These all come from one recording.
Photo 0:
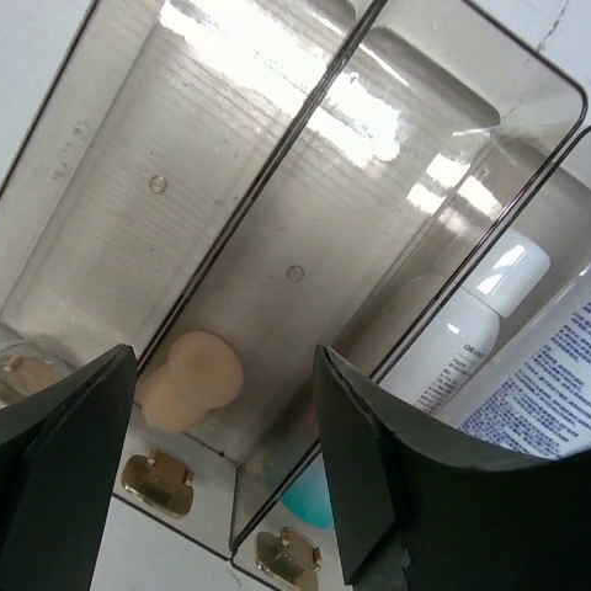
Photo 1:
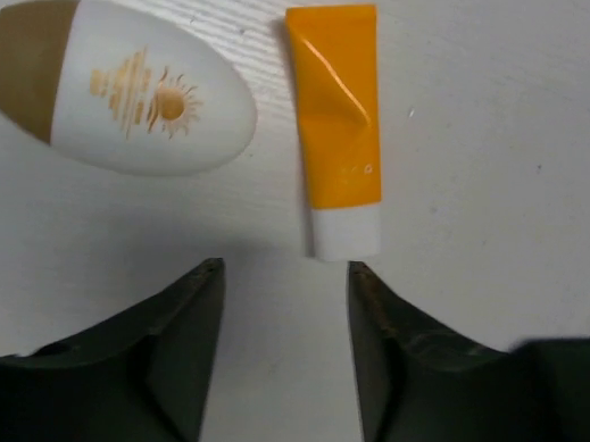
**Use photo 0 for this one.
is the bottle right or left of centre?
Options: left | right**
right

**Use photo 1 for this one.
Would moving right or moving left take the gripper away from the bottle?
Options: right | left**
right

